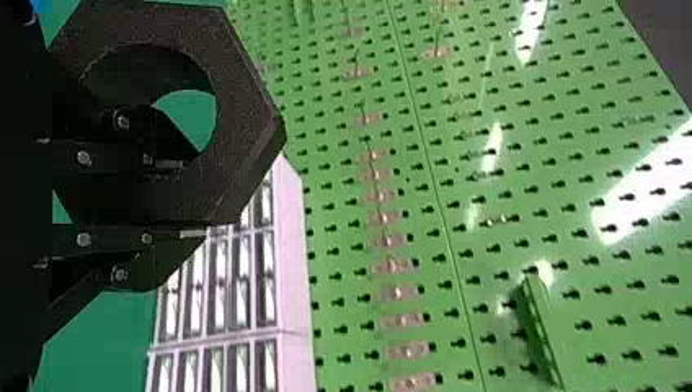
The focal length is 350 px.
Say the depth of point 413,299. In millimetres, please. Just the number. 635
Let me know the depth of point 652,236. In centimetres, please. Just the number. 59.1
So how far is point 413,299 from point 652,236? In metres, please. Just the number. 0.417
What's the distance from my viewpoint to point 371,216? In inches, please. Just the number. 28.4
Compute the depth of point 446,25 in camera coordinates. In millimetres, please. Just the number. 886
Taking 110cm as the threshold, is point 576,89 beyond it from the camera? No.
